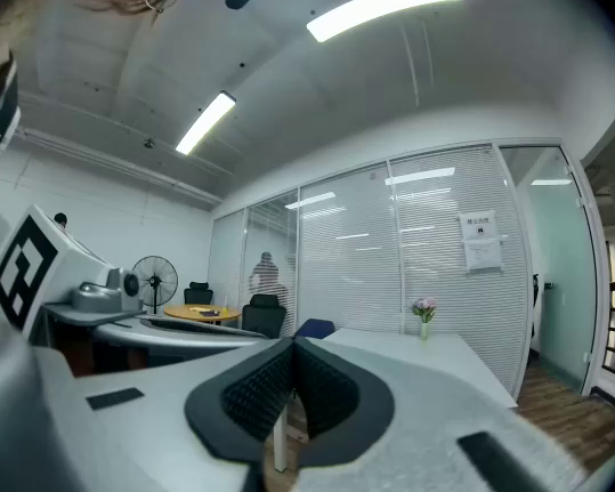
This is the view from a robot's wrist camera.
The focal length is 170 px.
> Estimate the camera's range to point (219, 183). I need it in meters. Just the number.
3.470
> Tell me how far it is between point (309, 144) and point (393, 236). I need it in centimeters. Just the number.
167.9
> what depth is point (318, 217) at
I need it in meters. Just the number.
1.934
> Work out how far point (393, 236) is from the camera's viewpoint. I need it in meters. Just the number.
1.473
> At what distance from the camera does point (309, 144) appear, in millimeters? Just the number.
2205
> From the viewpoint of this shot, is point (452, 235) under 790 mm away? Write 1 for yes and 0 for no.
0
